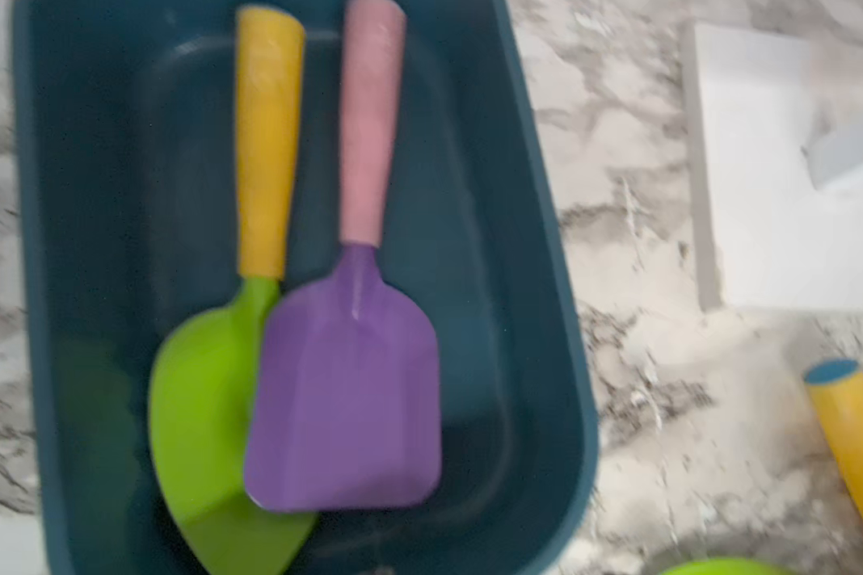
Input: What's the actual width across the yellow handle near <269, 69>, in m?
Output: 0.02 m
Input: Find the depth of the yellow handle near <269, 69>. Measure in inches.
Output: 8 in
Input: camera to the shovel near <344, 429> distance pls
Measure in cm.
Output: 20 cm
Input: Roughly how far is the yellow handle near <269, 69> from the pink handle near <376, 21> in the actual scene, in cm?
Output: 5 cm
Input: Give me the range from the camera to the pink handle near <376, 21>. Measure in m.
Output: 0.23 m
